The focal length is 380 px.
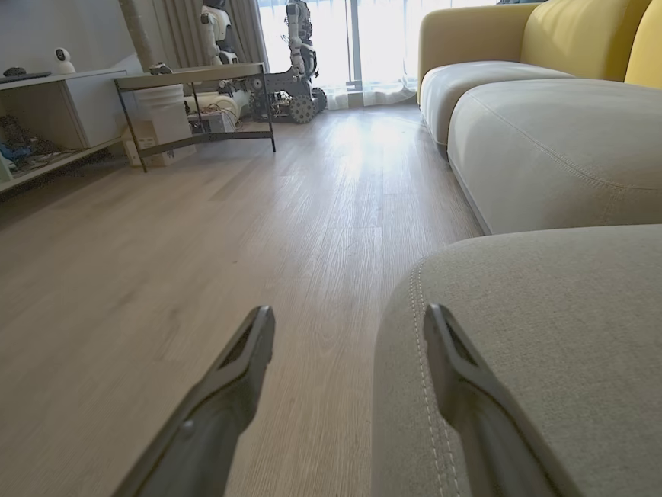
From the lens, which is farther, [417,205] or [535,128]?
[417,205]

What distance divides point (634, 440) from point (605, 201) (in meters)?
0.425

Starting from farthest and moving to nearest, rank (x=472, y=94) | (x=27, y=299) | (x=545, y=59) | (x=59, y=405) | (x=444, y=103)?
(x=545, y=59) → (x=444, y=103) → (x=472, y=94) → (x=27, y=299) → (x=59, y=405)

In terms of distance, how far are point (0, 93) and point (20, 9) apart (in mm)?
519

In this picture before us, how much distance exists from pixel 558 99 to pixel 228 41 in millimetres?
2794

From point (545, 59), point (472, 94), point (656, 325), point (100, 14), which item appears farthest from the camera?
point (100, 14)

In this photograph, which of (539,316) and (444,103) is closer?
(539,316)

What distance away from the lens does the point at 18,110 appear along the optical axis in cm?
179.8

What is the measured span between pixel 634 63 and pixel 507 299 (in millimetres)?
1406

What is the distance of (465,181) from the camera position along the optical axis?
111.2 centimetres

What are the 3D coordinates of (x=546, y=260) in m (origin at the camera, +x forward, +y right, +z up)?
(0.293, 0.171, -0.009)

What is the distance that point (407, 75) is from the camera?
3344 mm

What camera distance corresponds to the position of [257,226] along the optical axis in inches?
50.67

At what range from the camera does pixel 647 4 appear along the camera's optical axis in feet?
3.886

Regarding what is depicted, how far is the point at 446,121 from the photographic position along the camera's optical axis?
151.9cm

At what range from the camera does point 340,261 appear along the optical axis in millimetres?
1018

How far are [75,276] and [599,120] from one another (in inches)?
52.96

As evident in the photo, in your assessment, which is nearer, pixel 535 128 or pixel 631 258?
pixel 631 258

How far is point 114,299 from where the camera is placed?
975 mm

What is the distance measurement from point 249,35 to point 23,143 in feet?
6.570

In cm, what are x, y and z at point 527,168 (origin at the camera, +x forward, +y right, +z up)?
(67.1, 35.6, 14.6)

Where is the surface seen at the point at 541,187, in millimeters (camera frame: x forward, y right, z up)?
(613, 349, 100)

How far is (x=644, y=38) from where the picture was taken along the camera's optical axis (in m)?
1.132
